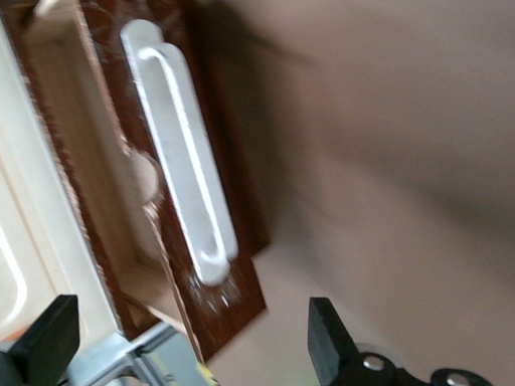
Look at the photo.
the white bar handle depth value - 11 inches.
